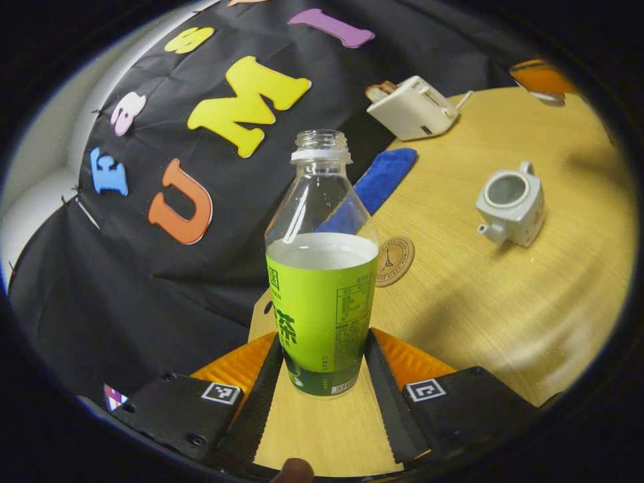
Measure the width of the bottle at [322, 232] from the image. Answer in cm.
5.1
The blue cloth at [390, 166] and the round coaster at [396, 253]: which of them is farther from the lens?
blue cloth
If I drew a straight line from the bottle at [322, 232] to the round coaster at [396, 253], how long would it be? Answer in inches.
10.0
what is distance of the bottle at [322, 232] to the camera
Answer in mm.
91
